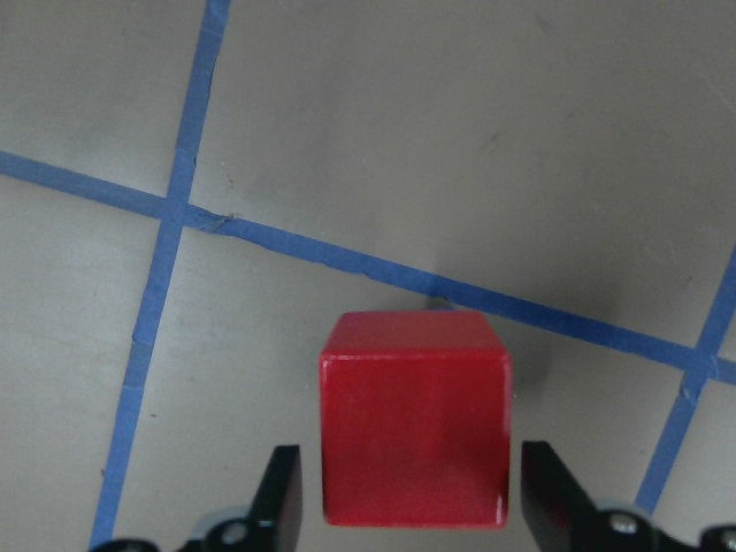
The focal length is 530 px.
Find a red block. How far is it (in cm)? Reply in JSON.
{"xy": [415, 384], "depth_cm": 12.9}
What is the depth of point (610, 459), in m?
0.238
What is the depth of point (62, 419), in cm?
25.0
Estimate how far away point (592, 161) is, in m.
0.220
